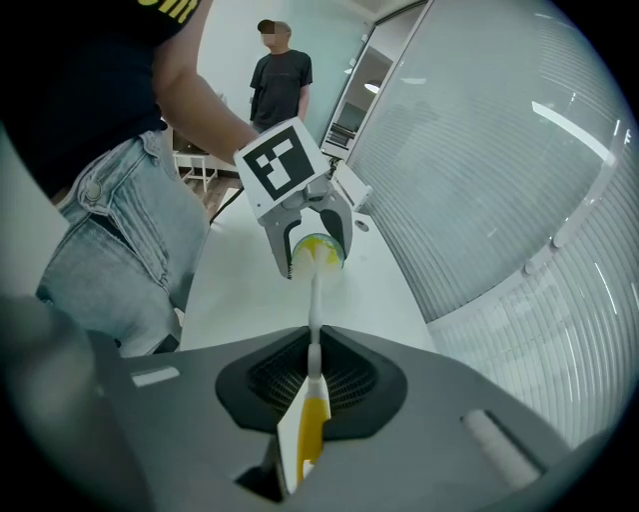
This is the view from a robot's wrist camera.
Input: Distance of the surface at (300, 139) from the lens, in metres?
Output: 0.114
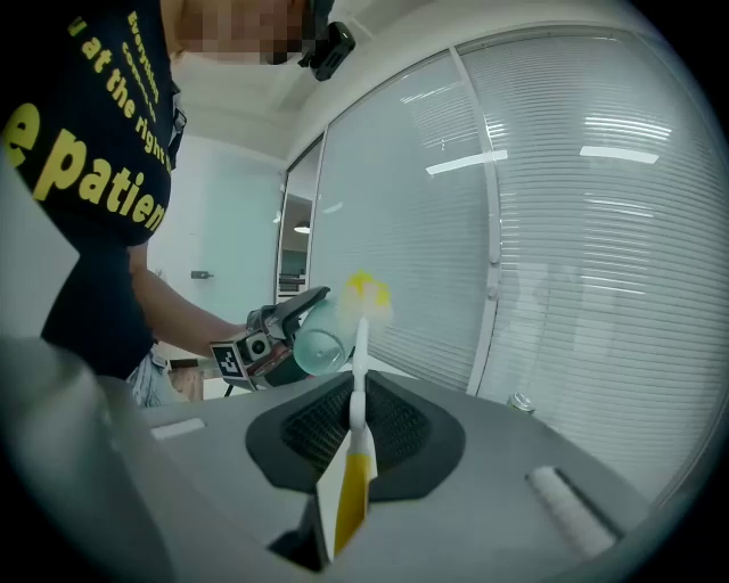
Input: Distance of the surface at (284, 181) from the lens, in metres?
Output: 1.874
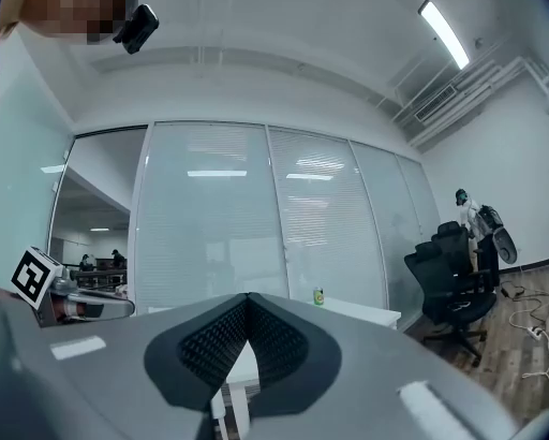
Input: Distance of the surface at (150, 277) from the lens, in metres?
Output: 0.863
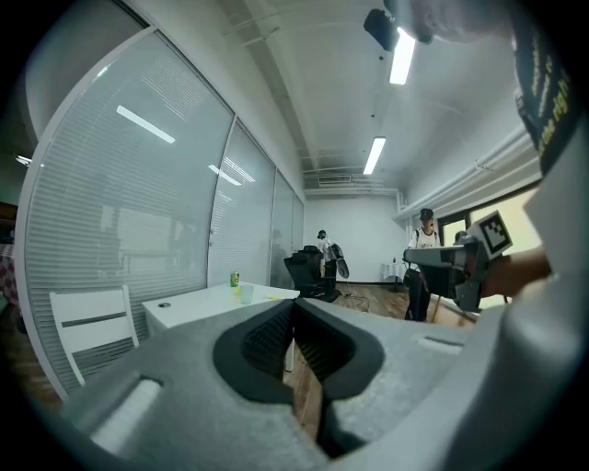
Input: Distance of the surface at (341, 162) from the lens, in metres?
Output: 3.418
